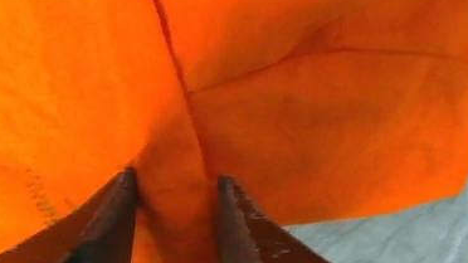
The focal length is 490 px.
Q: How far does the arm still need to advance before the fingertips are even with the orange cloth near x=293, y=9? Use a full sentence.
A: In the pointing direction, the distance still to close between the jaws and the orange cloth near x=293, y=9 is 3.1 centimeters.
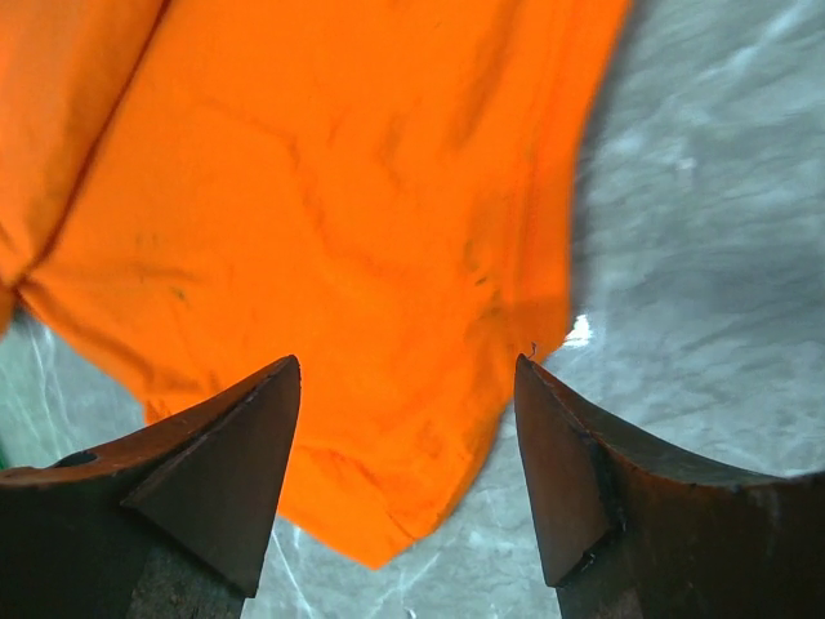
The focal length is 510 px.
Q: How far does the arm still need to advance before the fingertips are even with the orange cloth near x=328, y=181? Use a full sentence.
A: In the pointing direction, the distance still to close between the jaws and the orange cloth near x=328, y=181 is 9.8 centimeters.
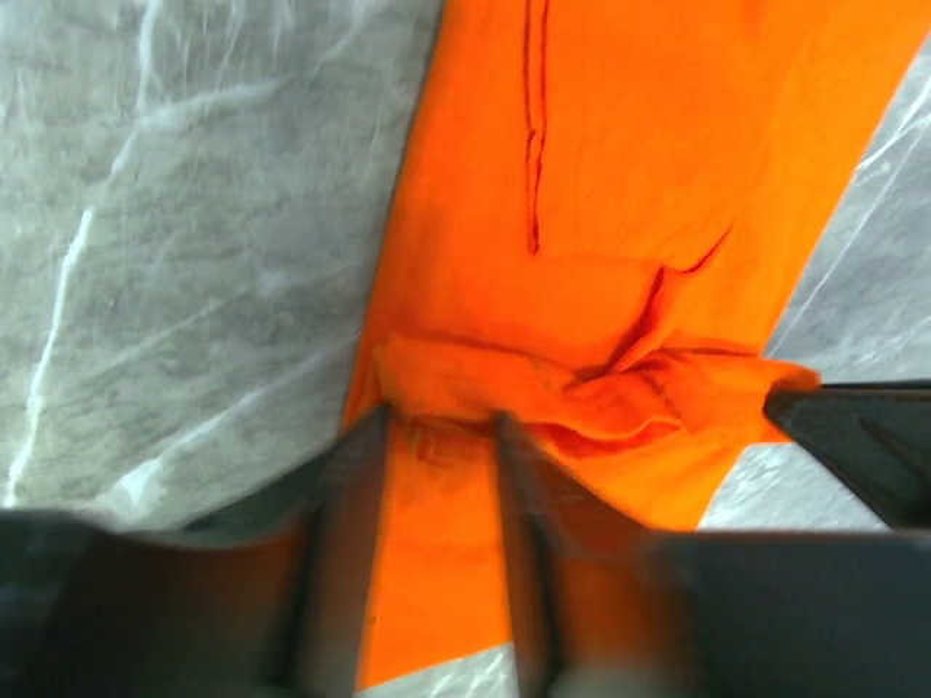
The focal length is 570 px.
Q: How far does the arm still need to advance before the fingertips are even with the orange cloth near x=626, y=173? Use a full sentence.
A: In the pointing direction, the distance still to close between the jaws and the orange cloth near x=626, y=173 is 7.0 centimeters.
